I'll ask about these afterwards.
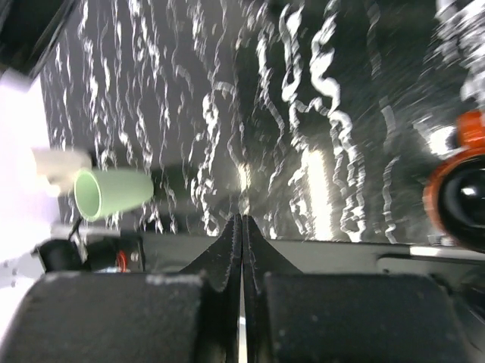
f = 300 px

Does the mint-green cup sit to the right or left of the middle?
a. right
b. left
b
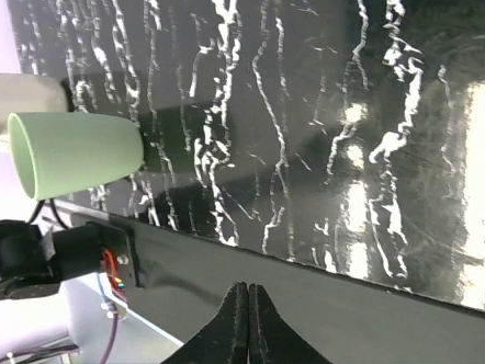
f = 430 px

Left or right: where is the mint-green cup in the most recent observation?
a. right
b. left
b
